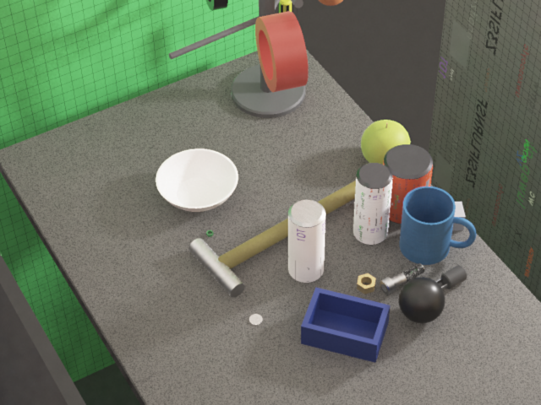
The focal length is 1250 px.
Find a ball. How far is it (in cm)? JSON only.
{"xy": [422, 299], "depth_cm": 176.0}
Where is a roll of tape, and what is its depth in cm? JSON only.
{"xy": [281, 51], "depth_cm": 178.8}
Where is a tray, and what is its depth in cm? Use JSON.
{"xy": [345, 325], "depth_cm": 180.2}
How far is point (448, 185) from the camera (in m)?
2.705
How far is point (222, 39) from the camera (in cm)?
230.5
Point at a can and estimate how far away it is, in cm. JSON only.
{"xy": [372, 203], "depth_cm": 183.4}
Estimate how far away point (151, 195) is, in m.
1.985
